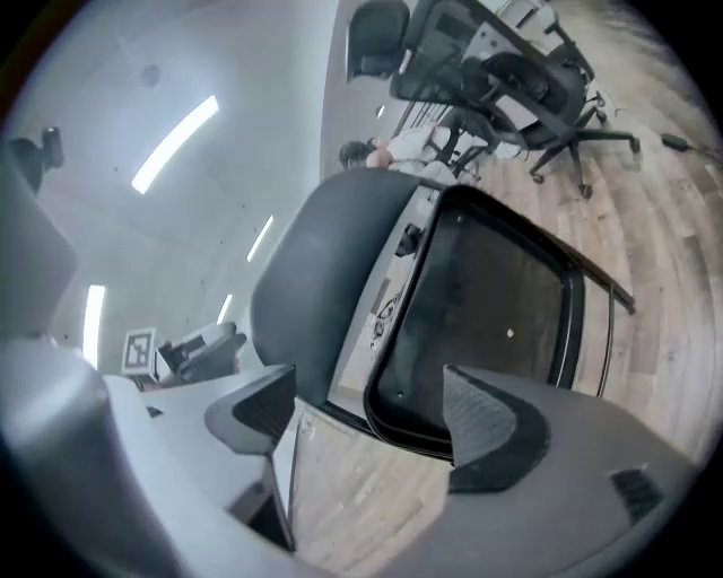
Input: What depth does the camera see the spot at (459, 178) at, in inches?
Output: 65.7 in.
